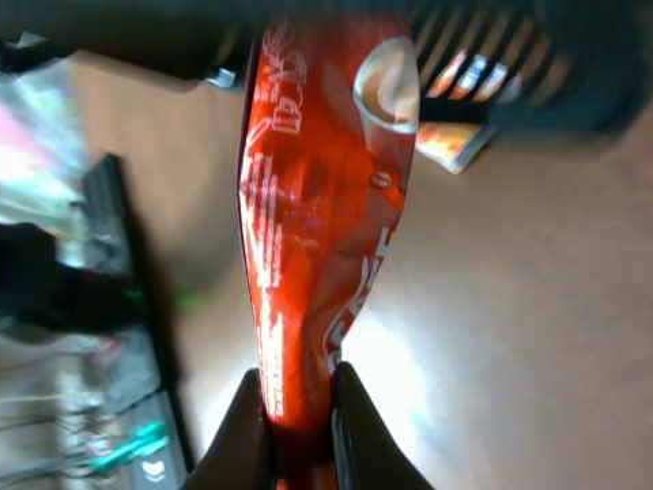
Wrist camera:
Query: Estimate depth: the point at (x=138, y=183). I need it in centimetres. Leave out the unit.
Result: 50.5
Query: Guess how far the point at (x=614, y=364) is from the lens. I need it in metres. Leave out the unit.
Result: 0.271
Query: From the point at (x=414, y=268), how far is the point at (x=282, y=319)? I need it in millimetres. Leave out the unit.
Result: 272
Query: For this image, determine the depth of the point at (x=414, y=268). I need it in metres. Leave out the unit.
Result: 0.337
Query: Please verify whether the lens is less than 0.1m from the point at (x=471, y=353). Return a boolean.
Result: false
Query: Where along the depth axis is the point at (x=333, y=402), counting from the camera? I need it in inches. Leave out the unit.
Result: 3.0
